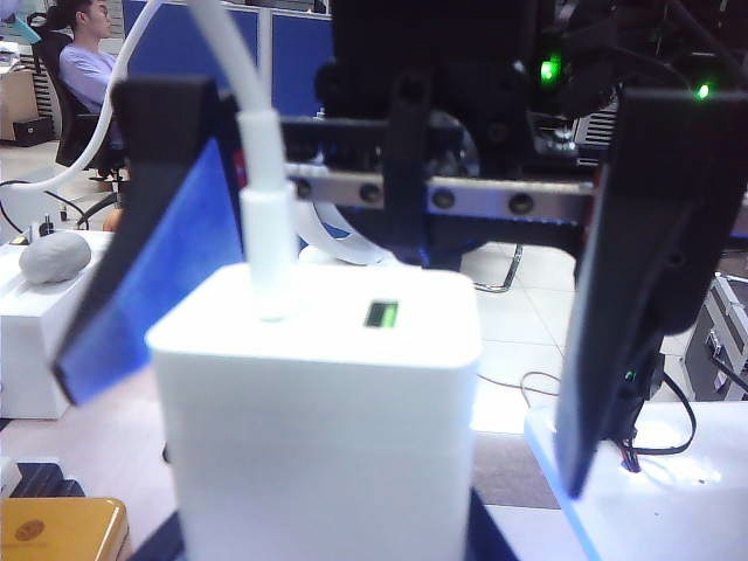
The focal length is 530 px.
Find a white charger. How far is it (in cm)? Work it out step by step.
Location: (317, 409)
Edge pixels: (163, 410), (472, 410)
Size in pixels = 472 - 163 = 309 px
Real size ≈ 3.9 cm
Distance from the camera = focal length · real size / size in pixels = 530 · 3.9 / 309 = 6.7 cm
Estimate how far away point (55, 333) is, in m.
0.53
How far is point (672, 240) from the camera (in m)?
0.09
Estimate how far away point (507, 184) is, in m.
0.14
